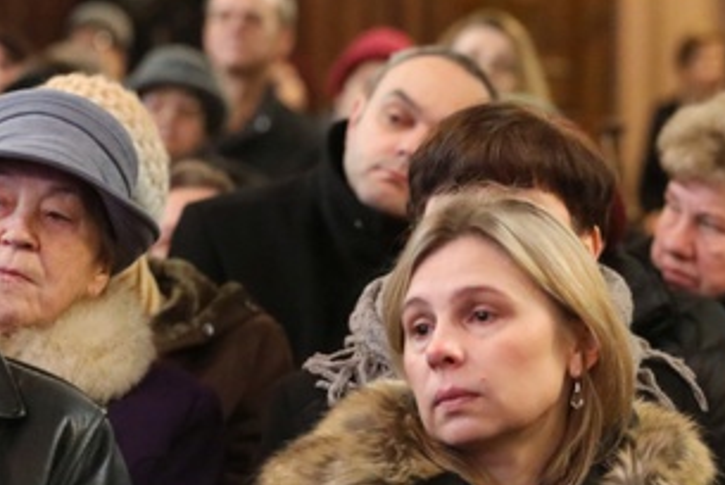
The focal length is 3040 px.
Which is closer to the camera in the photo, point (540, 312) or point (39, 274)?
point (540, 312)

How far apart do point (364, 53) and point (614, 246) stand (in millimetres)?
5164

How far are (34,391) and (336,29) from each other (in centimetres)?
1443

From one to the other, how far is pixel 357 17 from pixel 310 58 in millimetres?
386

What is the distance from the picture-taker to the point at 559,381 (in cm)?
392

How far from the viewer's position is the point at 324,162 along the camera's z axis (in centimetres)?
656

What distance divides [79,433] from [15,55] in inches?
282

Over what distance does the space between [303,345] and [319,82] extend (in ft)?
37.7

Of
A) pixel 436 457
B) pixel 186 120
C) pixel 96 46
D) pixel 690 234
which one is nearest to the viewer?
pixel 436 457

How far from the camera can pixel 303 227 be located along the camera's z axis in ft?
21.6

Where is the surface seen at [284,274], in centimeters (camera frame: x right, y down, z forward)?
(-17, 7, 657)

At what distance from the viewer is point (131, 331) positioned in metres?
4.92

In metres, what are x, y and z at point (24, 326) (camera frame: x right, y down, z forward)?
(-0.54, 0.13, 4.84)

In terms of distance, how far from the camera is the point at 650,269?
5.39m

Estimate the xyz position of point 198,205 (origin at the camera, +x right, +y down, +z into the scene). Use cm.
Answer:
(-36, -8, 673)

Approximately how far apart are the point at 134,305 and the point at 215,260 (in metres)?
1.72

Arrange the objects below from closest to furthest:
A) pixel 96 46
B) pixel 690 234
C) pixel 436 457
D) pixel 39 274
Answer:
pixel 436 457, pixel 39 274, pixel 690 234, pixel 96 46

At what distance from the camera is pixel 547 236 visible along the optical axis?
3947mm

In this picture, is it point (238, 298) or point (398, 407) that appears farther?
point (238, 298)

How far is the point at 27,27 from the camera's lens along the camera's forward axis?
18131 millimetres

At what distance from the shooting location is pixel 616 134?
1045 centimetres

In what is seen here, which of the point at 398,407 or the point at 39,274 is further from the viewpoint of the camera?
the point at 39,274

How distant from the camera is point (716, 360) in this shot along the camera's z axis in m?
5.39
